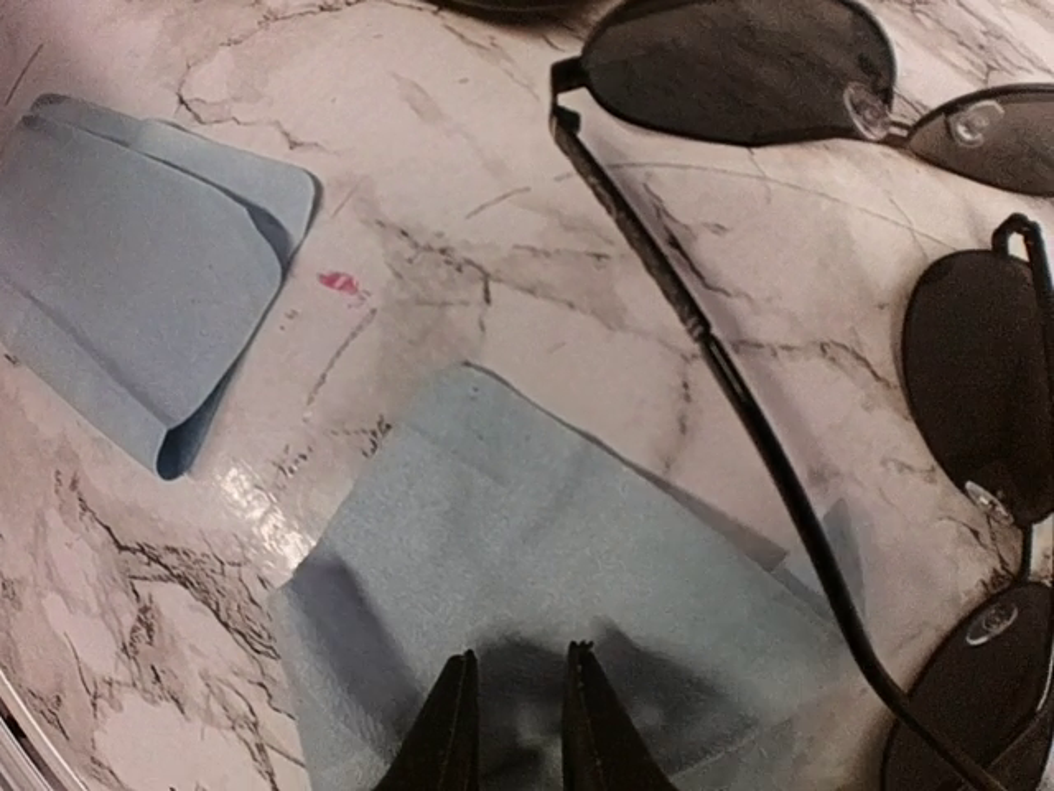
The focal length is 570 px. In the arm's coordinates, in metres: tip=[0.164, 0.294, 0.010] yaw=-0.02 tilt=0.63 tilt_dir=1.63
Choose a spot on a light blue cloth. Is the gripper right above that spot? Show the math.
Light blue cloth: at (560, 561)
Spot straight below the gripper: (520, 677)
Offset right in the picture ≈ 0.008 m
Offset up in the picture ≈ 0.022 m
Picture right, in the arm's axes = (cos(yaw), sin(yaw)) = (cos(-0.02), sin(-0.02)) = (1.000, -0.020)
Picture up, in the arm's axes = (-sin(yaw), cos(yaw)) = (0.020, 1.000)
Move = offset right × picture right + offset up × picture up = 0.008 × (1.000, -0.020) + 0.022 × (0.020, 1.000) = (0.008, 0.022) m
Target = tip + move = (0.164, 0.294) + (0.008, 0.022) = (0.172, 0.316) m
Length of the move = √(0.008² + 0.022²) = 0.023 m
Lined up (within 0.02 m)? 0.023 ≥ 0.02, so no
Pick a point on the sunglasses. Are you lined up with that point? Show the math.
Sunglasses: at (774, 74)
Spot straight below the gripper: (520, 677)
Offset right in the picture ≈ 0.062 m
Offset up in the picture ≈ 0.129 m
Picture right, in the arm's axes = (cos(yaw), sin(yaw)) = (cos(-0.02), sin(-0.02)) = (1.000, -0.020)
Picture up, in the arm's axes = (-sin(yaw), cos(yaw)) = (0.020, 1.000)
Move = offset right × picture right + offset up × picture up = 0.062 × (1.000, -0.020) + 0.129 × (0.020, 1.000) = (0.065, 0.128) m
Target = tip + move = (0.164, 0.294) + (0.065, 0.128) = (0.229, 0.422) m
Length of the move = √(0.065² + 0.128²) = 0.144 m
Lined up (within 0.02 m)? 0.144 ≥ 0.02, so no
